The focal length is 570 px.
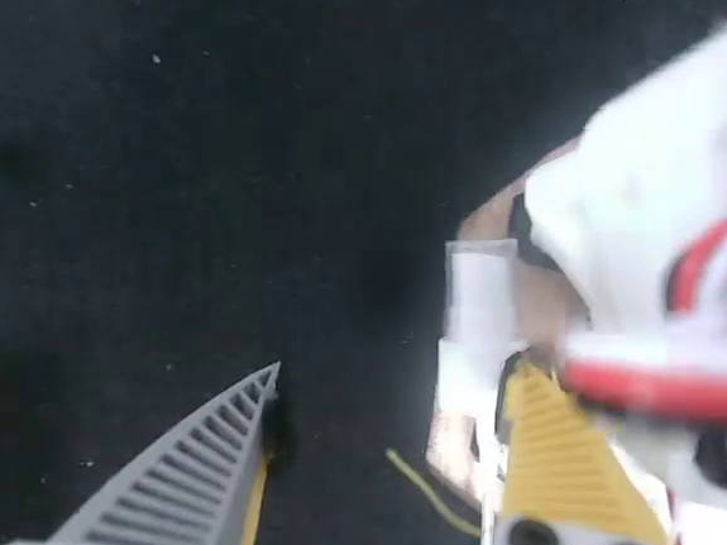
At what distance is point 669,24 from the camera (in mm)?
146

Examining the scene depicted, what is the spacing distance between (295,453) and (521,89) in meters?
0.115

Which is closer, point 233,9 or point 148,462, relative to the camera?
point 148,462

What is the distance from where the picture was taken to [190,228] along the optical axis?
0.156m

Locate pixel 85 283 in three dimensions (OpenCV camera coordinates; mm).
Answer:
(-77, 3, 159)

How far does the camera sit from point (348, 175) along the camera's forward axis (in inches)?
6.00

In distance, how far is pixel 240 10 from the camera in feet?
0.490

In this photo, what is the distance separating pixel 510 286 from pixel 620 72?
0.066 m

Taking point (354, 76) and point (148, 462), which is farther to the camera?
point (354, 76)

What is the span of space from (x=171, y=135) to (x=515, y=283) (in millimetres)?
97

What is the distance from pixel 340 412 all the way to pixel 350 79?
0.090 m

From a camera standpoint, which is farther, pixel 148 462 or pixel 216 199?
pixel 216 199

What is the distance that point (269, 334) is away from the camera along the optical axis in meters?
0.158

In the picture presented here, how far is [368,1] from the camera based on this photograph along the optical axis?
5.82 inches

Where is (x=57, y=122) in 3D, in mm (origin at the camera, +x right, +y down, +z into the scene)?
(-83, -41, 154)

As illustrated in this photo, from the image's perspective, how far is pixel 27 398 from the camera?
6.42 inches

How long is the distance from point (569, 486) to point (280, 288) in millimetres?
92

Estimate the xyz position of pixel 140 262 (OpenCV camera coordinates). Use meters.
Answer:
(-0.061, -0.003, 0.157)

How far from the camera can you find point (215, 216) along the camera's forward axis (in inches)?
6.10

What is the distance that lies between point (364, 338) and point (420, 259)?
26mm

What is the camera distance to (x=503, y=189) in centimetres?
15.2
